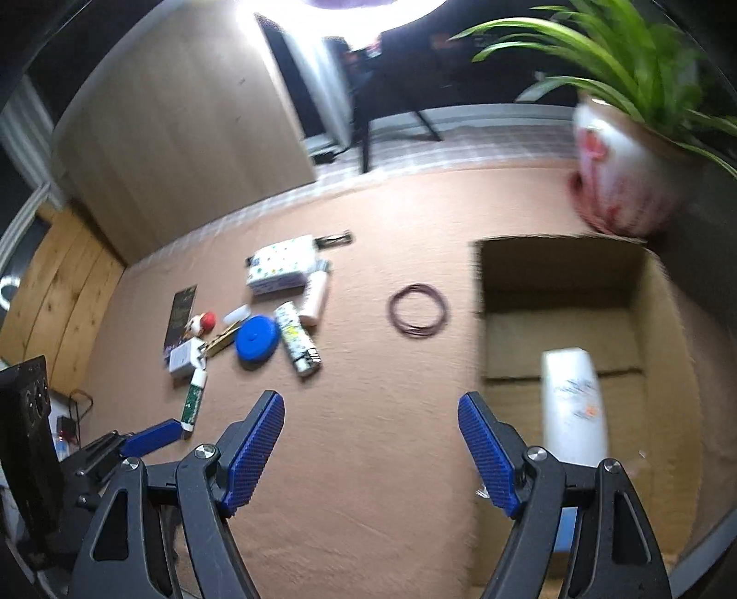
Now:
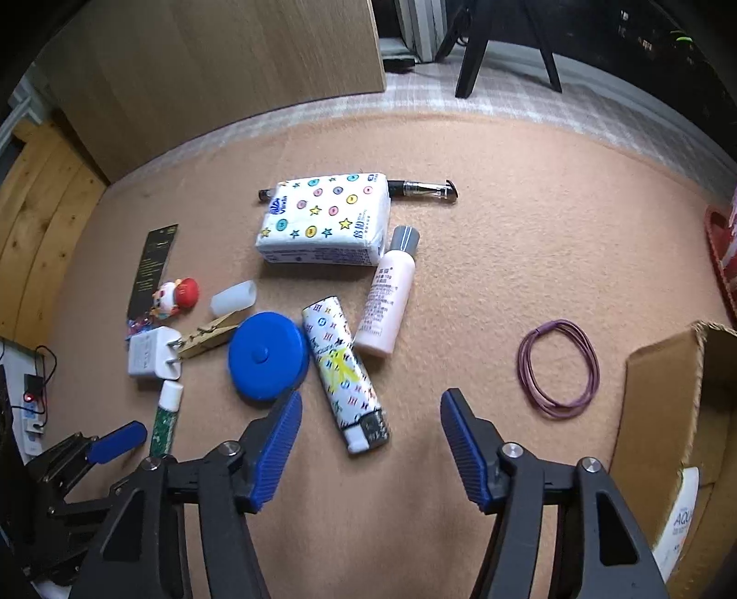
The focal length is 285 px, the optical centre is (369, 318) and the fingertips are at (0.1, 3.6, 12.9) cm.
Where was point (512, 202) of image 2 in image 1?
[388, 231]
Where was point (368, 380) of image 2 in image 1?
[306, 335]
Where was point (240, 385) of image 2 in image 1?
[242, 355]
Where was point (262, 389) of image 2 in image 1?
[254, 353]
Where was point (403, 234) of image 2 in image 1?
[321, 262]
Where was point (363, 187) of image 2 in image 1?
[299, 244]
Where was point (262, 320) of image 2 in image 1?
[252, 320]
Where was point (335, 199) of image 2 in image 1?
[285, 253]
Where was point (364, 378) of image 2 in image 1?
[304, 335]
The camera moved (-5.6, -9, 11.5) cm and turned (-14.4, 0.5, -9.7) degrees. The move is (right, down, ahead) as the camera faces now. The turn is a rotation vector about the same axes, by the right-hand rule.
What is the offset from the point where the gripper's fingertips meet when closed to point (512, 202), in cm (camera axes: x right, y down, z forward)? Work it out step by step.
Same point in image 1: (388, 231)
Lens distortion: too large to triangulate
Depth ≈ 16.2 cm
Right of the camera ≈ 9.6 cm
Down from the camera ≈ -7.7 cm
Offset = (right, down, depth) - fingertips = (9.6, -7.7, 16.2) - (0.1, 3.6, 12.9) = (9.5, -11.3, 3.3) cm
Between the fingers? no
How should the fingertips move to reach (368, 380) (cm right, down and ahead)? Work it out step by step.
Same point in image 1: (306, 335)
Lens distortion: small
Corrected for the turn = (306, 335) rotated by (14.4, -0.5, 9.7) degrees = (306, 252)
Disparity in y = 252 - 380 = -128 px
Pixels from centre = 252 - 318 = -66 px
Depth = (focal length × move down - pixels from centre × move ahead) / disparity = (285 × (-9) - (-66) × 11.5) / (-128) = (-2565 - (-759)) / (-128) = -1806 / (-128) = 14.1 cm
Right of the camera = (x - centre x) × depth / focal length = (368 - 369) × 14.1 / 285 = 0.0 cm
Down from the camera = (y - centre y) × depth / focal length = (380 - 318) × 14.1 / 285 = 3.1 cm
Offset = (right, down, depth) - fingertips = (0.0, 3.1, 14.1) - (0.1, 3.6, 12.9) = (-0.1, -0.5, 1.2) cm
Between the fingers? maybe
